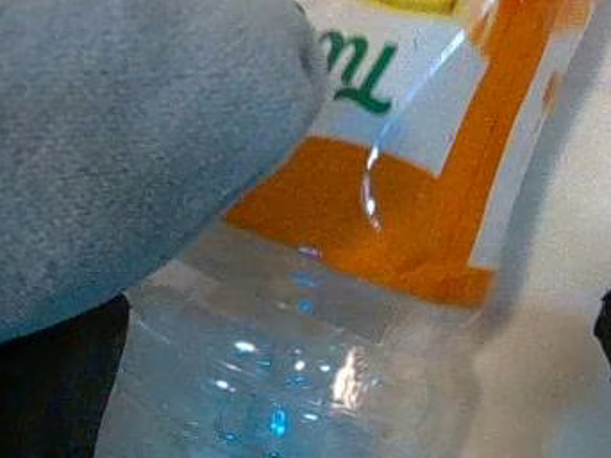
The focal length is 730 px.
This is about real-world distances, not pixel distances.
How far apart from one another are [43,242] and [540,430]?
93 millimetres

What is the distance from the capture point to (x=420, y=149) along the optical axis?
0.11m

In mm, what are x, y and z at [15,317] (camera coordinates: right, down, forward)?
(-27, 8, 66)

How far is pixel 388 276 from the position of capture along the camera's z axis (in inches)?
4.33

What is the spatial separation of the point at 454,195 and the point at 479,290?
1.7 cm

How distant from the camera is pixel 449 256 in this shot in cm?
11.3

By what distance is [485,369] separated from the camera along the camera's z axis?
12.6 centimetres

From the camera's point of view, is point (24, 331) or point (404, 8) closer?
point (24, 331)

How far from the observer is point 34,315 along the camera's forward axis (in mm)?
67

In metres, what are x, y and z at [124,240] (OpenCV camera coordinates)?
(-0.017, 0.001, 0.067)

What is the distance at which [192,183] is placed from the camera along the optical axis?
69mm

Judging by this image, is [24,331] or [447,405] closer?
[24,331]

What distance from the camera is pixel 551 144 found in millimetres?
129

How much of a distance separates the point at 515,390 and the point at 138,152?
0.284 ft

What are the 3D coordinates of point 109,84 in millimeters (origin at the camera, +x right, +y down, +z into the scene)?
(-17, -12, 63)

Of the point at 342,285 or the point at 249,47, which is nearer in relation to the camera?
the point at 249,47

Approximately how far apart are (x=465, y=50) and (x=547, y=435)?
0.07 m

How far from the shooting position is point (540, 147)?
0.421 feet

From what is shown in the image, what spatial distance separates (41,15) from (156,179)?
0.02 m

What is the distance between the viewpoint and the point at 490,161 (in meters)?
0.11
